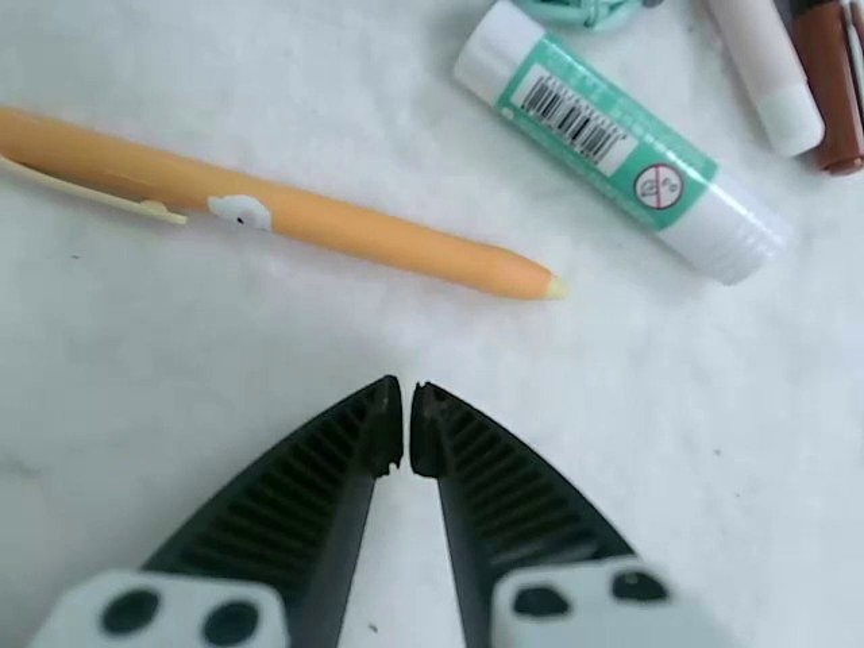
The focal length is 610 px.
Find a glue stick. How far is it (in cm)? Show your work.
Pixel: (621, 142)
Edge pixels: (472, 32), (763, 261)
Span in pixels = √((763 − 472)² + (261 − 32)²) = 370 px
Physical span ≈ 8.9 cm
Depth = focal length × physical span / span in pixels = 610 × 8.9 / 370 = 14.7 cm
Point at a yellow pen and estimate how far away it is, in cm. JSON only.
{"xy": [272, 208], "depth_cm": 13.2}
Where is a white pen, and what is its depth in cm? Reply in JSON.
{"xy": [763, 69], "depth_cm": 15.5}
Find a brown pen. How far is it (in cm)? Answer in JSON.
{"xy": [826, 95], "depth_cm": 15.5}
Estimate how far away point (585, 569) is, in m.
0.080
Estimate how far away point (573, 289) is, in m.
0.157
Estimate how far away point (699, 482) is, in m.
0.160
